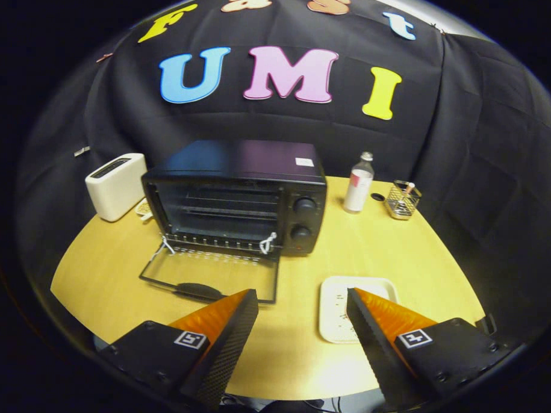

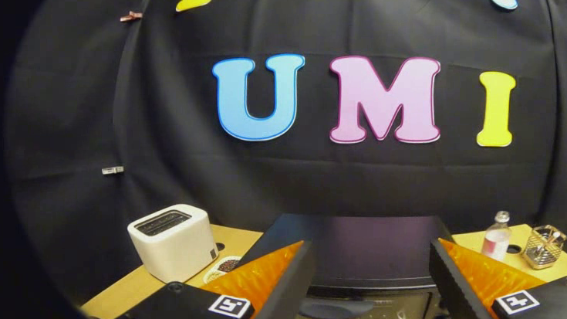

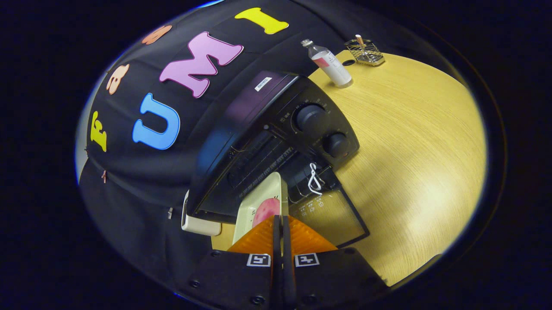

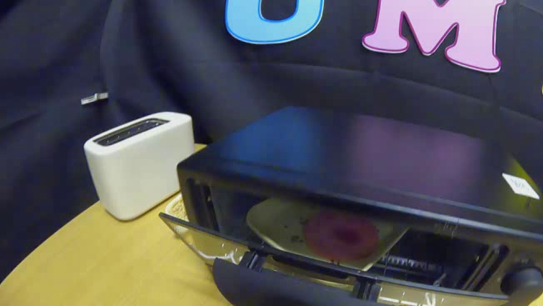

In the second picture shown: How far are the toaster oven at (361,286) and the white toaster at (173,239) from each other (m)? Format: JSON {"value_m": 0.405}
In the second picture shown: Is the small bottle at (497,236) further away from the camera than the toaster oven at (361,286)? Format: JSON {"value": true}
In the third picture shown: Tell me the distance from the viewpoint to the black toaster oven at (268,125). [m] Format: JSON {"value_m": 0.138}
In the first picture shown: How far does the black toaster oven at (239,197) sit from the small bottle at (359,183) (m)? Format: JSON {"value_m": 0.326}
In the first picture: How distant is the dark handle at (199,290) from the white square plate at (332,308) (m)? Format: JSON {"value_m": 0.226}
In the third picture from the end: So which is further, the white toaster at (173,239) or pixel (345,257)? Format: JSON {"value": "white toaster at (173,239)"}
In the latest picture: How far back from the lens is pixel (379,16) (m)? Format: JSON {"value_m": 0.593}
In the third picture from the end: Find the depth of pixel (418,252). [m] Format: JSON {"value_m": 0.308}
